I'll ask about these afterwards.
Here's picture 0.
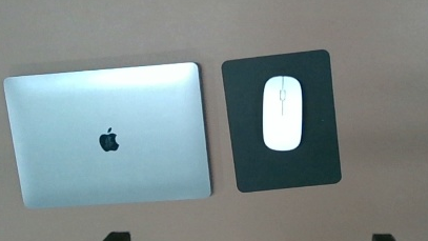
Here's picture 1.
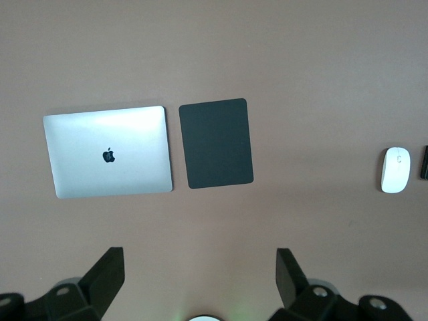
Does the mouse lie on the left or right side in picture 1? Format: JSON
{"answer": "right"}
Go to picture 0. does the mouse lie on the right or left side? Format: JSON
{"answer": "right"}
